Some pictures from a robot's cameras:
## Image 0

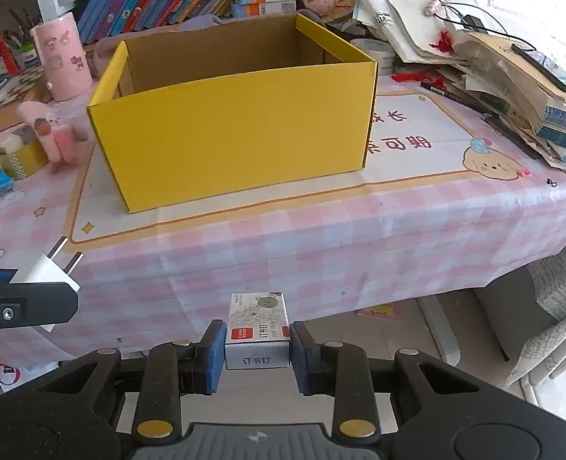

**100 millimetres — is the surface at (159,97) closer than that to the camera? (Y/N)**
N.

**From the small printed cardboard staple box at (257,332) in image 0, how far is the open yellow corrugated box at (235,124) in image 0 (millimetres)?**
My estimate is 191 millimetres.

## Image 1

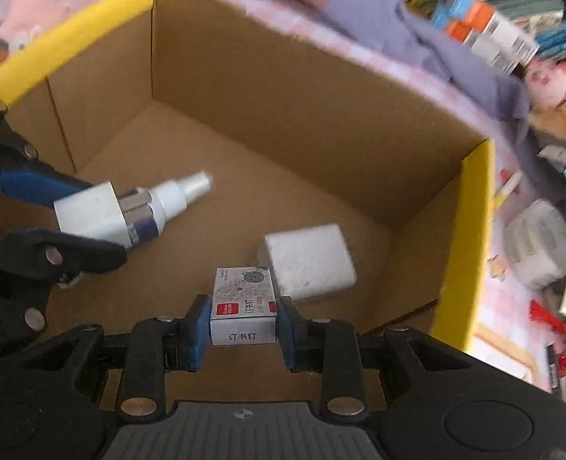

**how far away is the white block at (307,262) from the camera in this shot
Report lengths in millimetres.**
Its depth is about 208 millimetres.

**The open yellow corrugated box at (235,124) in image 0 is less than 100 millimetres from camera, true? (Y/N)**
N.

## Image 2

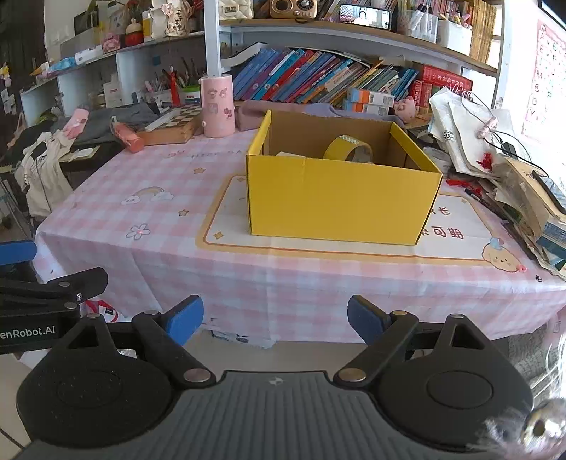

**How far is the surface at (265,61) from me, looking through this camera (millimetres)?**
Estimated at 717 millimetres.

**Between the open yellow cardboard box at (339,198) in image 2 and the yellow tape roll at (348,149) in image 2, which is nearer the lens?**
Pretty sure it's the open yellow cardboard box.

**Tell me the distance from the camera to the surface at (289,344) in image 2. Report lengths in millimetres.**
Looks like 990 millimetres.

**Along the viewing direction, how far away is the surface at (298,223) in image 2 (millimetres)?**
Estimated at 334 millimetres.

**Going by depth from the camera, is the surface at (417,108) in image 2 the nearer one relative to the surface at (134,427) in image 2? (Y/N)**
N.

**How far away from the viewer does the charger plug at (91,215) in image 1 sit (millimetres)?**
Approximately 131 millimetres.

